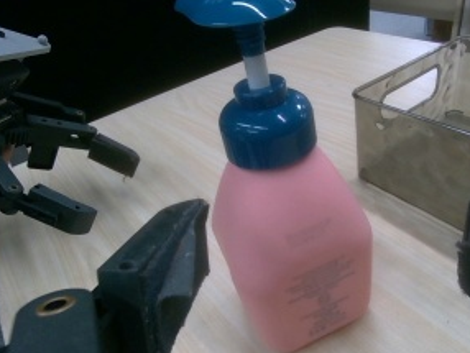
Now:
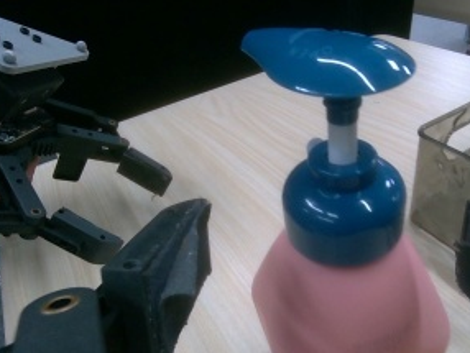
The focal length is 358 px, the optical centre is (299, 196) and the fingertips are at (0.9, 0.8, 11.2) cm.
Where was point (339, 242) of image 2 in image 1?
[264, 147]
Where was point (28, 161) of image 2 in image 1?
[3, 148]
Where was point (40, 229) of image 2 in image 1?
[19, 203]
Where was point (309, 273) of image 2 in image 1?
[247, 182]
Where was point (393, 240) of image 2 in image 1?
[307, 147]
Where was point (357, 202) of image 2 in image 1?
[274, 116]
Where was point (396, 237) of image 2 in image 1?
[311, 144]
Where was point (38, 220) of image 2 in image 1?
[16, 195]
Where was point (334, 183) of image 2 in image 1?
[256, 104]
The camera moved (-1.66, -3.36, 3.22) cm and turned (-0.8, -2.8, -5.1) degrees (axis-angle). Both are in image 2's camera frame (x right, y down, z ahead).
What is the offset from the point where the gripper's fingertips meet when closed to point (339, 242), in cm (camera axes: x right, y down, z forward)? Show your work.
In image 1: (264, 147)
Lens distortion: small
Without the rotation = (264, 147) rotated by (0.8, 2.8, 5.1) degrees = (286, 140)
Parallax in y = 140 - 242 = -102 px
Pixels from centre = 140 - 196 = -56 px
Depth = (focal length * move down - pixels from centre * move ahead) / parallax = (358 * (-3.36) - (-56) * 3.22) / (-102) = (-1202.88 - (-180.32)) / (-102) = -1022.56 / (-102) = 10.0 cm
Right of the camera = (x - centre x) * depth / focal length = (339 - 299) * 10.0 / 358 = 1.1 cm
Down from the camera = (y - centre y) * depth / focal length = (242 - 196) * 10.0 / 358 = 1.3 cm
From the fingertips = (right, down, depth) - fingertips = (1.1, 1.3, 10.0) - (0.9, 0.8, 11.2) = (0.2, 0.5, -1.2) cm
Between the fingers? yes
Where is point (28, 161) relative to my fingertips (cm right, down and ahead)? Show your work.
In image 1: (3, 148)
Lens distortion: small
Without the rotation = (3, 148) rotated by (0.8, 2.8, 5.1) degrees = (36, 120)
Parallax in y = 120 - 161 = -41 px
Pixels from centre = 120 - 196 = -76 px
Depth = (focal length * move down - pixels from centre * move ahead) / parallax = (358 * (-3.36) - (-76) * 3.22) / (-41) = (-1202.88 - (-244.72)) / (-41) = -958.16 / (-41) = 23.4 cm
Right of the camera ≈ -17.9 cm
Down from the camera ≈ -2.3 cm
From the fingertips = (right, down, depth) - fingertips = (-17.9, -2.3, 23.4) - (0.9, 0.8, 11.2) = (-18.8, -3.1, 12.2) cm
Between the fingers? no
